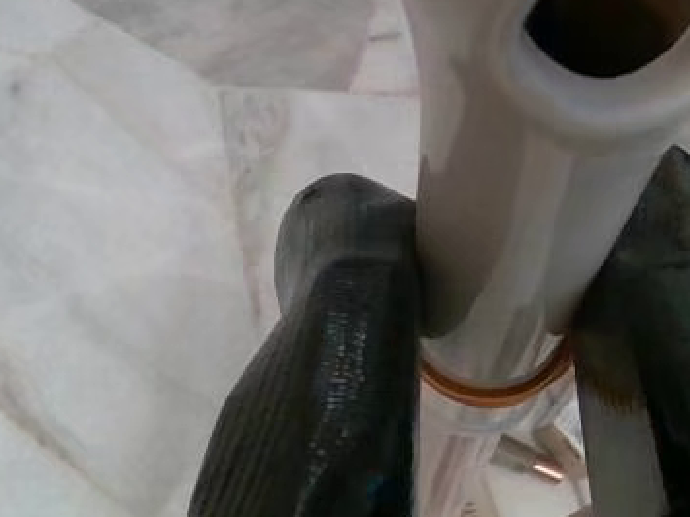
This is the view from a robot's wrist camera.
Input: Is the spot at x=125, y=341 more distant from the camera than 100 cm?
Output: No
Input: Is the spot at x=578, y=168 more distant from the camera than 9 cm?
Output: No
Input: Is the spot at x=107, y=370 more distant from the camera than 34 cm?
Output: Yes
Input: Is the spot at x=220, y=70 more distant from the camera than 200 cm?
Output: No
